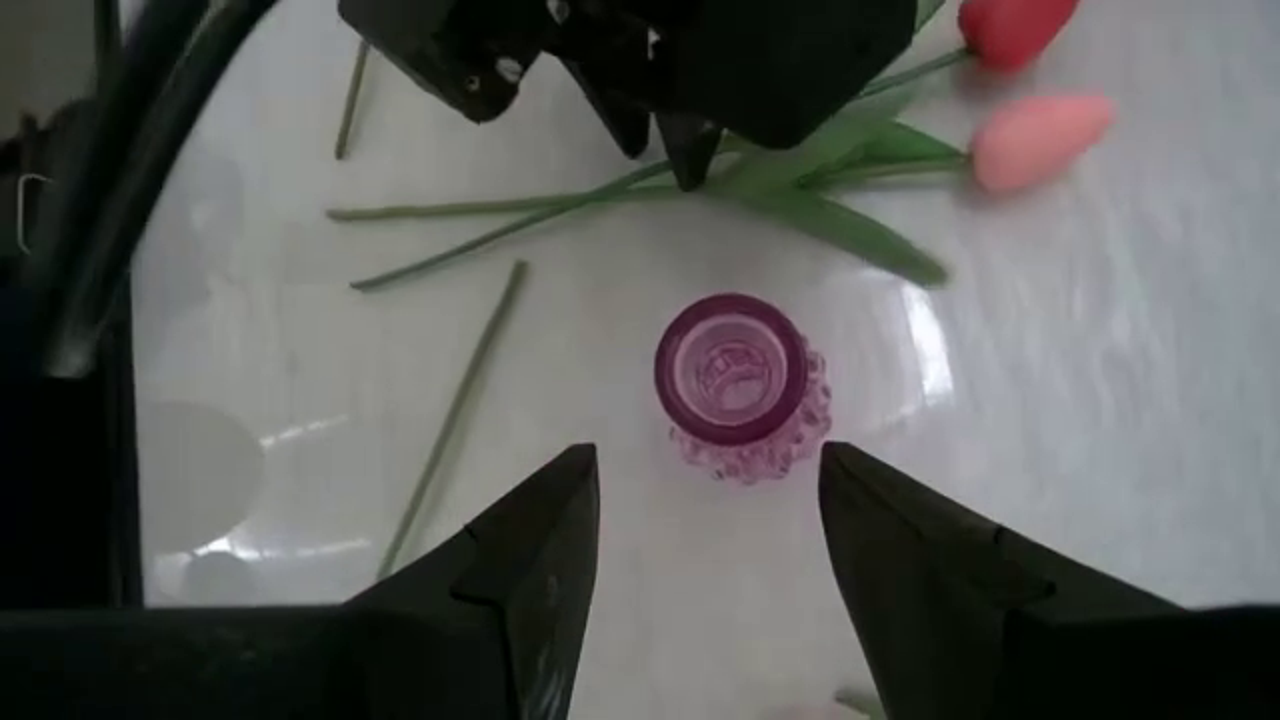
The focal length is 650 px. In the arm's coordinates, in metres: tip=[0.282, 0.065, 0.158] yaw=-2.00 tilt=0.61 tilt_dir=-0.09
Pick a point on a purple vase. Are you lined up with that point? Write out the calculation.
Purple vase: at (741, 373)
Spot straight below the gripper: (769, 490)
Offset right in the image ~ 0.001 m
Offset up in the image ~ 0.027 m
Image right, in the arm's axes = (cos(yaw), sin(yaw)) = (cos(-2.00), sin(-2.00)) = (-0.416, -0.909)
Image up, in the arm's axes = (-sin(yaw), cos(yaw)) = (0.909, -0.416)
Move = offset right * image right + offset up * image up = 0.001 * (-0.416, -0.909) + 0.027 * (0.909, -0.416) = (0.024, -0.012) m
Goal = tip + move = (0.282, 0.065) + (0.024, -0.012) = (0.306, 0.053) m
Distance to move = sqrt(0.024**2 + (-0.012)**2) = 0.027 m
Lined up (within 0.02 m)? 0.027 >= 0.02, so no
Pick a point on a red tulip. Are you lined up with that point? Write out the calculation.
Red tulip: at (1011, 29)
Spot straight below the gripper: (769, 490)
Offset right in the image ~ 0.098 m
Offset up in the image ~ 0.168 m
Image right, in the arm's axes = (cos(yaw), sin(yaw)) = (cos(-2.00), sin(-2.00)) = (-0.416, -0.909)
Image up, in the arm's axes = (-sin(yaw), cos(yaw)) = (0.909, -0.416)
Move = offset right * image right + offset up * image up = 0.098 * (-0.416, -0.909) + 0.168 * (0.909, -0.416) = (0.112, -0.159) m
Goal = tip + move = (0.282, 0.065) + (0.112, -0.159) = (0.394, -0.094) m
Distance to move = sqrt(0.112**2 + (-0.159)**2) = 0.194 m
Lined up (within 0.02 m)? 0.194 >= 0.02, so no
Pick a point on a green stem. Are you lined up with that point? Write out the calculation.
Green stem: at (957, 57)
Spot straight below the gripper: (769, 490)
Offset right in the image ~ 0.084 m
Offset up in the image ~ 0.176 m
Image right, in the arm's axes = (cos(yaw), sin(yaw)) = (cos(-2.00), sin(-2.00)) = (-0.416, -0.909)
Image up, in the arm's axes = (-sin(yaw), cos(yaw)) = (0.909, -0.416)
Move = offset right * image right + offset up * image up = 0.084 * (-0.416, -0.909) + 0.176 * (0.909, -0.416) = (0.125, -0.150) m
Goal = tip + move = (0.282, 0.065) + (0.125, -0.150) = (0.407, -0.085) m
Distance to move = sqrt(0.125**2 + (-0.150)**2) = 0.195 m
Lined up (within 0.02 m)? 0.195 >= 0.02, so no
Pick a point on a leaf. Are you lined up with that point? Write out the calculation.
Leaf: at (803, 209)
Spot straight below the gripper: (769, 490)
Offset right in the image ~ 0.019 m
Offset up in the image ~ 0.114 m
Image right, in the arm's axes = (cos(yaw), sin(yaw)) = (cos(-2.00), sin(-2.00)) = (-0.416, -0.909)
Image up, in the arm's axes = (-sin(yaw), cos(yaw)) = (0.909, -0.416)
Move = offset right * image right + offset up * image up = 0.019 * (-0.416, -0.909) + 0.114 * (0.909, -0.416) = (0.096, -0.065) m
Goal = tip + move = (0.282, 0.065) + (0.096, -0.065) = (0.378, 0.000) m
Distance to move = sqrt(0.096**2 + (-0.065)**2) = 0.116 m
Lined up (within 0.02 m)? 0.116 >= 0.02, so no
